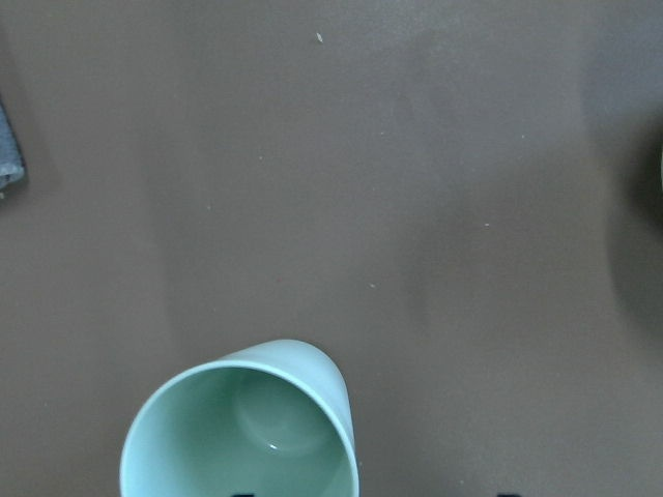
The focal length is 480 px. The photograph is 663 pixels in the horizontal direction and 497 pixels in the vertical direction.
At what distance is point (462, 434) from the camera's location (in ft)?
0.73

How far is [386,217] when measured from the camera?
0.22 metres

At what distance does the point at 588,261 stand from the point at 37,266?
10.54 inches

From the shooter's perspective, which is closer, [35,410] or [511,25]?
[511,25]

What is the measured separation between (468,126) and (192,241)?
0.14 m

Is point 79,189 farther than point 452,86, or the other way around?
point 79,189

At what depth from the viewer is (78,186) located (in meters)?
0.24

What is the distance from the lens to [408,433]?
22.5 centimetres

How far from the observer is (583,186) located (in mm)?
214

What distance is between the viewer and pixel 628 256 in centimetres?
21.3

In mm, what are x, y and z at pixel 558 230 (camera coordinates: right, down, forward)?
(102, -7, 216)

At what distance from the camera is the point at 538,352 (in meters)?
0.22

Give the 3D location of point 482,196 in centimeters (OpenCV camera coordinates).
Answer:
(6.8, -2.3, 21.9)

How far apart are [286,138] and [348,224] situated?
0.05 metres

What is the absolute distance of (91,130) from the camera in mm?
240

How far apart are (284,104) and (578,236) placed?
0.487ft

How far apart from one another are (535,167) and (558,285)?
5.4 cm

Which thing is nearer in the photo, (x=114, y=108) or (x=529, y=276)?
(x=529, y=276)

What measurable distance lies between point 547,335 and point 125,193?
212 millimetres

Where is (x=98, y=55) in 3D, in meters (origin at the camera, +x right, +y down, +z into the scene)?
(-0.117, -0.096, 0.238)

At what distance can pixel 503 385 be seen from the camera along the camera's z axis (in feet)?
0.72
